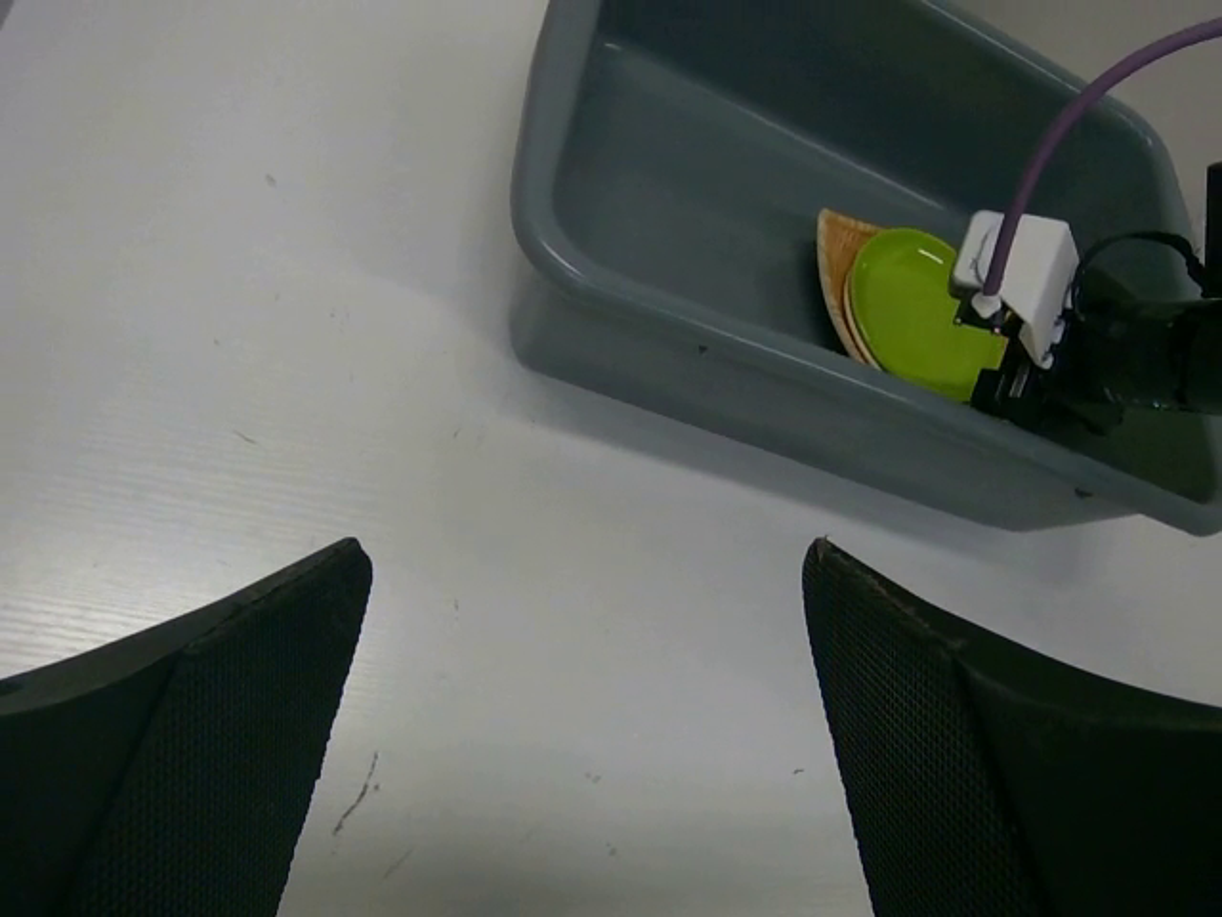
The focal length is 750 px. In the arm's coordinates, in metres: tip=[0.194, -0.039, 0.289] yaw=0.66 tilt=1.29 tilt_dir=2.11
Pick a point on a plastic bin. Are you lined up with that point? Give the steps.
Plastic bin: pixel (764, 373)
Where the gripper would land if lowered vertically: (388, 682)
Offset right in the picture ~ 0.163 m
Offset up in the picture ~ 0.157 m
Picture right, in the arm's axes = (cos(yaw), sin(yaw)) = (cos(0.66), sin(0.66)) = (0.790, 0.613)
Picture up, in the arm's axes = (-sin(yaw), cos(yaw)) = (-0.613, 0.790)
Move = offset right * picture right + offset up * picture up = 0.163 * (0.790, 0.613) + 0.157 * (-0.613, 0.790) = (0.033, 0.224) m
Target = tip + move = (0.194, -0.039) + (0.033, 0.224) = (0.227, 0.185) m
Distance to move = sqrt(0.033**2 + 0.224**2) = 0.226 m
Lined up (within 0.02 m)? 0.226 >= 0.02, so no
